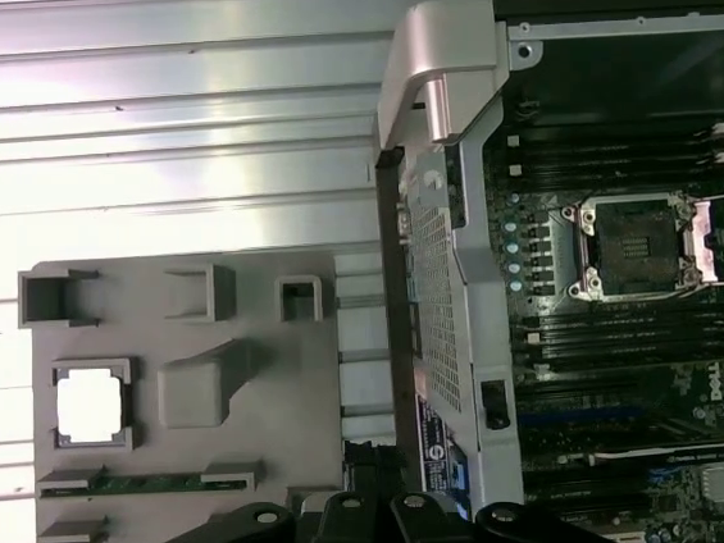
Prompt: distance from the socket seen at (636, 247) to the cpu seen at (91, 409) in cm? No need to be exact. Say it as you would aloud.
Response: Forty centimetres.

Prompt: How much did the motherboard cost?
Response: The photo can't tell me what the motherboard cost.

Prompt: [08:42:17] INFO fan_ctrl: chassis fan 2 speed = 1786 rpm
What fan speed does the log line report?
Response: 1786 rpm

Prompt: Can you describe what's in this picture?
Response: A view from above shows an open computer case with a motherboard on the right, a grey fixture holding a bright square chip and a green strip on the left, ridged metal behind them, and dark gripper parts at the bottom.

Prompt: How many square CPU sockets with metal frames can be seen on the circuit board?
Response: Just one

Prompt: How far is it from the green strip seen at (140, 479) over to the jig seen at (255, 471) in cm? No need to be exact. Say it as you would aloud.
Response: Eight centimetres.

